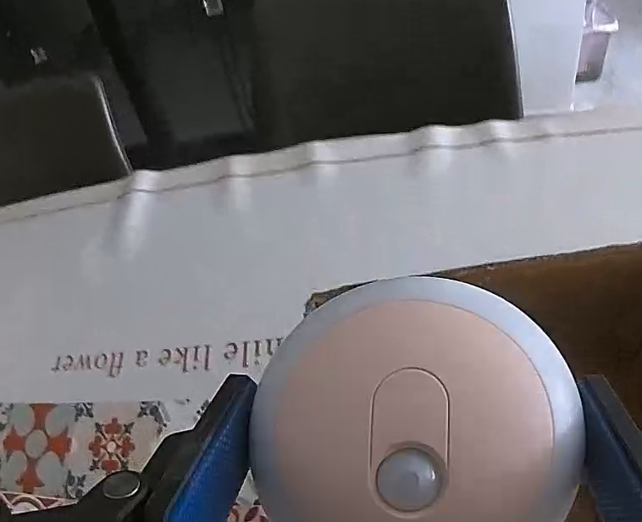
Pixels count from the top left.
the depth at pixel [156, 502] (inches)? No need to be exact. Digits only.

3

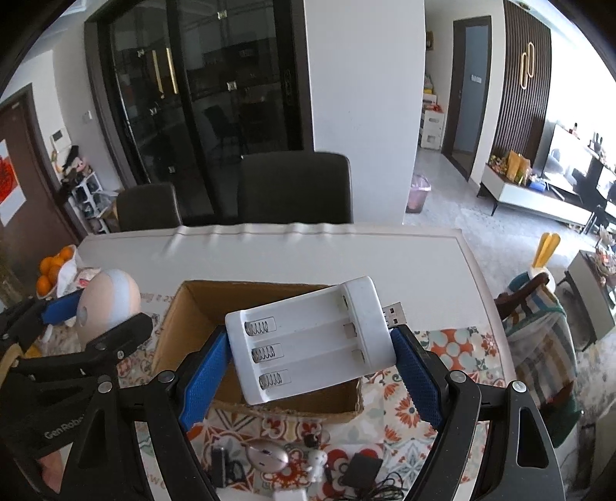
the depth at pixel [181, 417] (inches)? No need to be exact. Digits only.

2

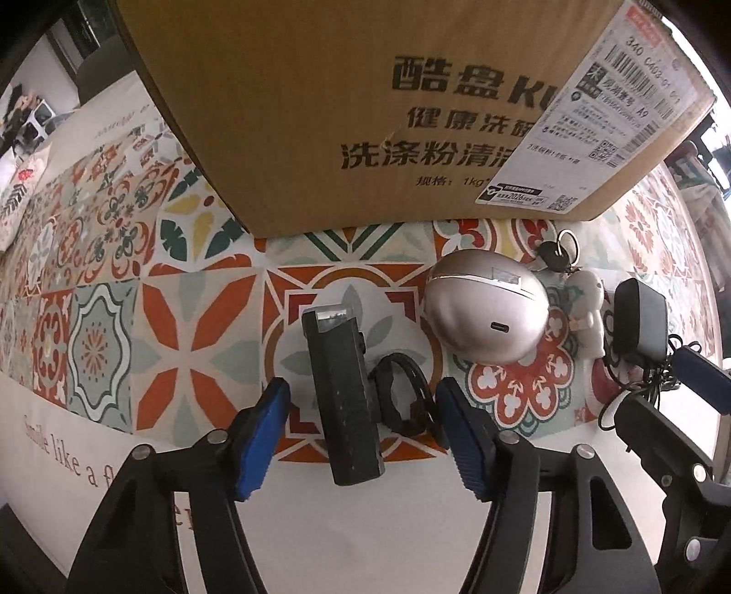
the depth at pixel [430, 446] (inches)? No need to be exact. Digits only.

5

